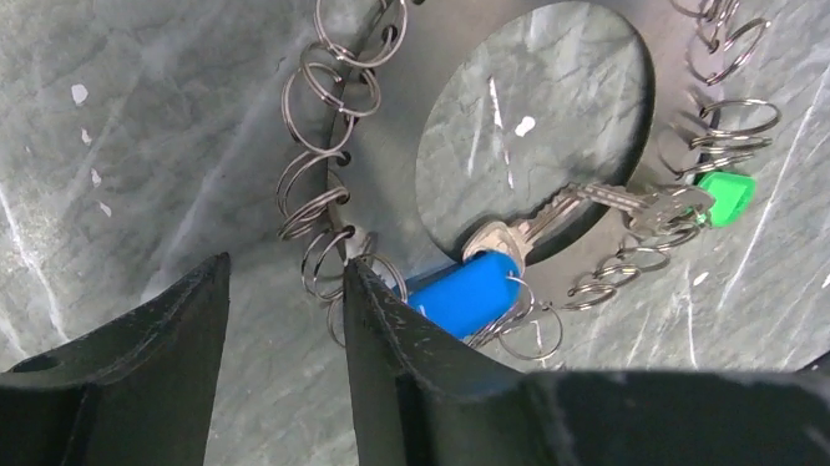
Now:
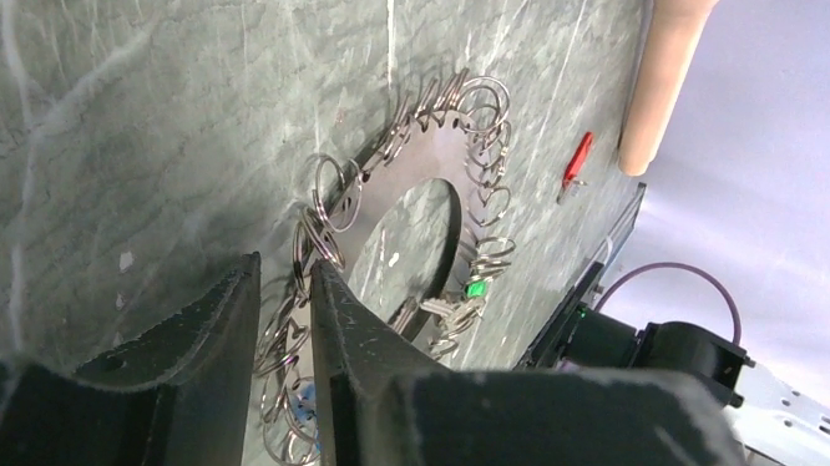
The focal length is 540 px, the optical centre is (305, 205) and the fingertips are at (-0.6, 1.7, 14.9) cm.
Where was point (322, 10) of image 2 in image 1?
out of view
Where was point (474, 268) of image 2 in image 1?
[701, 151]
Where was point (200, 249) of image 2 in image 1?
[174, 88]
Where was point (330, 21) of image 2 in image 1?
out of view
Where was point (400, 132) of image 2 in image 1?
out of view
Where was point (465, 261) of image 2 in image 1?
[681, 138]
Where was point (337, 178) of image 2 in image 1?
[376, 4]
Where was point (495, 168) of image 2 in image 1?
out of view
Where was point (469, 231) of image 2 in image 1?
[691, 94]
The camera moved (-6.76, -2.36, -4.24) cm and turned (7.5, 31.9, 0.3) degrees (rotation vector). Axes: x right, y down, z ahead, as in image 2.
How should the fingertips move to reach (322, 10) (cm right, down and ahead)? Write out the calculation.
Same point in image 1: out of view, so can't triangulate
Depth by eye ≈ 14.0 cm
Right of the camera = (x − centre x) × depth ÷ focal length = (322 − 305) × 14.0 ÷ 540 = 0.4 cm
Down from the camera = (y − centre y) × depth ÷ focal length = (10 − 205) × 14.0 ÷ 540 = -5.1 cm
Offset = (right, down, depth) − fingertips = (0.4, -5.1, 14.0) − (-0.6, 1.7, 14.9) = (1.0, -6.8, -0.9) cm
Is that point where the fingertips would close? no
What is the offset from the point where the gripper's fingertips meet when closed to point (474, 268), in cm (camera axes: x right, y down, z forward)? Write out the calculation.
Same point in image 1: (701, 151)
Lens distortion: small
Corrected for the turn = (701, 151) rotated by (-7.5, -31.9, -0.3) degrees = (345, 226)
Parallax in x = 345 − 474 = -129 px
Pixels from centre = 345 − 305 = 40 px
Depth = (focal length × move right − pixels from centre × move ahead) ÷ parallax = (540 × (-6.76) − 40 × (-4.24)) ÷ (-129) = (-3650.4 − (-169.6)) ÷ (-129) = -3480.8 ÷ (-129) = 27.0 cm
Right of the camera = (x − centre x) × depth ÷ focal length = (474 − 305) × 27.0 ÷ 540 = 8.4 cm
Down from the camera = (y − centre y) × depth ÷ focal length = (268 − 205) × 27.0 ÷ 540 = 3.1 cm
Offset = (right, down, depth) − fingertips = (8.4, 3.1, 27.0) − (-0.6, 1.7, 14.9) = (9.0, 1.4, 12.1) cm
Is that point where the fingertips would close? no
